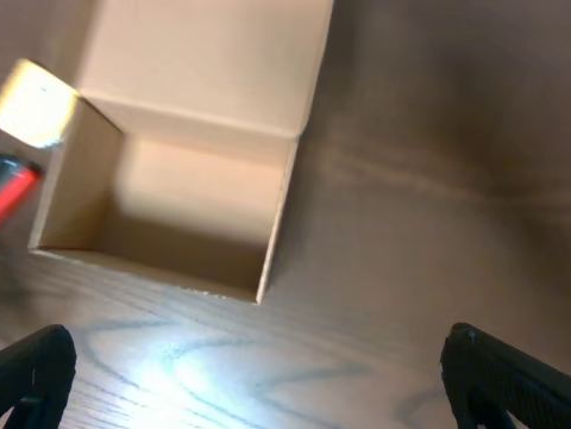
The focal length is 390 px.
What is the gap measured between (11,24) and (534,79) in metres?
0.584

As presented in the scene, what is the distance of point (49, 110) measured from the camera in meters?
0.395

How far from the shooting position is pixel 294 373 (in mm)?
384

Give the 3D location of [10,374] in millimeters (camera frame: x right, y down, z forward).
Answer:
(-52, 30, 68)

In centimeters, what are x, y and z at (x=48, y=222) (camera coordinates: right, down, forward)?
(-19.5, 0.6, 30.1)

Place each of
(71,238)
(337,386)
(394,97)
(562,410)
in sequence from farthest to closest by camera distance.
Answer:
(394,97)
(337,386)
(71,238)
(562,410)

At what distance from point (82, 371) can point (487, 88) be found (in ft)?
1.683

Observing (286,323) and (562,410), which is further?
(286,323)

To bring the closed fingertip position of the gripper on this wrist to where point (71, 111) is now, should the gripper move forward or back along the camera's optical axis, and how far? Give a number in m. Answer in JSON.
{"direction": "forward", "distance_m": 0.209}

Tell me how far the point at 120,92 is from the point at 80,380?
0.291m

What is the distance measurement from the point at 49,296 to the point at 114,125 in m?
0.193

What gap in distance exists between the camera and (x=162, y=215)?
1.307 feet

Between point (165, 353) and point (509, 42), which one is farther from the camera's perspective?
point (509, 42)

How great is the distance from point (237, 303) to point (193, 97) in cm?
20.4

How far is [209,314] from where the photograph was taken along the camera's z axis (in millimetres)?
388

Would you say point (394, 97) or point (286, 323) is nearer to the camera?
point (286, 323)

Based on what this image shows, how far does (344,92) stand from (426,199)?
141 millimetres

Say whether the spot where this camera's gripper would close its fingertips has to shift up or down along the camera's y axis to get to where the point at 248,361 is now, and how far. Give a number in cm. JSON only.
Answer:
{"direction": "down", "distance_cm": 11.2}

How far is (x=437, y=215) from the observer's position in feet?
1.328

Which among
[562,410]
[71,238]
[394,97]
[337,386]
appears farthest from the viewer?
[394,97]

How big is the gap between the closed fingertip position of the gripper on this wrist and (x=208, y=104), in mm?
252

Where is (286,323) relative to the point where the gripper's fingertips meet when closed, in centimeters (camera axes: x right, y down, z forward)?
(0.8, 7.5, 29.4)

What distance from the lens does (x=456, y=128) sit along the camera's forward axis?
415 millimetres

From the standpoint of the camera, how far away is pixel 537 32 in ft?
1.406

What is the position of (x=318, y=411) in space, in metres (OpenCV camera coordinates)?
(0.031, 0.192, 0.380)

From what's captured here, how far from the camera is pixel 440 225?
0.403m

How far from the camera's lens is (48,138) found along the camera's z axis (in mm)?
392
